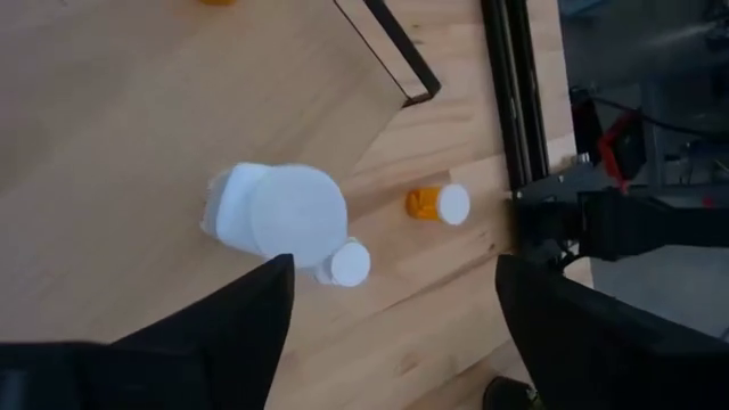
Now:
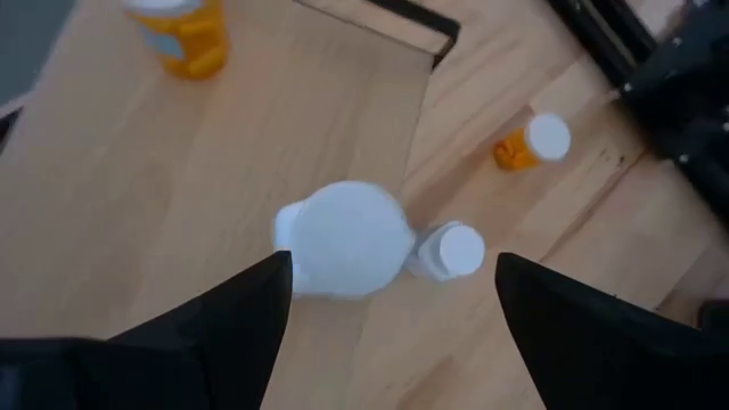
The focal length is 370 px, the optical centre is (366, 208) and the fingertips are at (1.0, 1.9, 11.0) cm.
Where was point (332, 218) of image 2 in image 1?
[293, 196]
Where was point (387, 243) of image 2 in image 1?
[327, 236]
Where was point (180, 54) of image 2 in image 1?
out of view
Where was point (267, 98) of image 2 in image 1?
[257, 55]
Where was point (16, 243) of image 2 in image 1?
out of view
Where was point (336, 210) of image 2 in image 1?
[299, 191]
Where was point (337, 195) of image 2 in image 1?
[305, 177]
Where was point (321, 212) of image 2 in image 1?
[287, 187]
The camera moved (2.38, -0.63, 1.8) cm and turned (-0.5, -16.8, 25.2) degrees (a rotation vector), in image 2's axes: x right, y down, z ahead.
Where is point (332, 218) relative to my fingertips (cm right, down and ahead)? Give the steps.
Match in image 1: (293, 196)
Lens distortion: small
Corrected for the turn = (293, 196) rotated by (0.5, 16.8, -25.2) degrees = (400, 201)
Shift in x = 400 − 332 = 68 px
Pixels from centre = 400 − 366 = 34 px
Depth = (focal length × move right − pixels from centre × move ahead) ÷ shift = (370 × 2.38 − 34 × 1.8) ÷ 68 = (880.6 − 61.2) ÷ 68 = 819.4 ÷ 68 = 12.0 cm
Right of the camera = (x − centre x) × depth ÷ focal length = (332 − 366) × 12.0 ÷ 370 = -1.1 cm
Down from the camera = (y − centre y) × depth ÷ focal length = (218 − 208) × 12.0 ÷ 370 = 0.3 cm
Offset = (right, down, depth) − fingertips = (-1.1, 0.3, 12.0) − (1.0, 1.9, 11.0) = (-2.1, -1.6, 1.0) cm
Would closing now pinch that exact spot? no
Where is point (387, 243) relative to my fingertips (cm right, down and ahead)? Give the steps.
Match in image 1: (327, 236)
Lens distortion: small
Corrected for the turn = (327, 236) rotated by (0.5, 16.8, -25.2) degrees = (448, 224)
Shift in x = 448 − 387 = 61 px
Pixels from centre = 448 − 366 = 82 px
Depth = (focal length × move right − pixels from centre × move ahead) ÷ shift = (370 × 2.38 − 82 × 1.8) ÷ 61 = (880.6 − 147.6) ÷ 61 = 733 ÷ 61 = 12.0 cm
Right of the camera = (x − centre x) × depth ÷ focal length = (387 − 366) × 12.0 ÷ 370 = 0.7 cm
Down from the camera = (y − centre y) × depth ÷ focal length = (243 − 208) × 12.0 ÷ 370 = 1.1 cm
Offset = (right, down, depth) − fingertips = (0.7, 1.1, 12.0) − (1.0, 1.9, 11.0) = (-0.3, -0.8, 1.0) cm
Would closing now pinch that exact spot? maybe
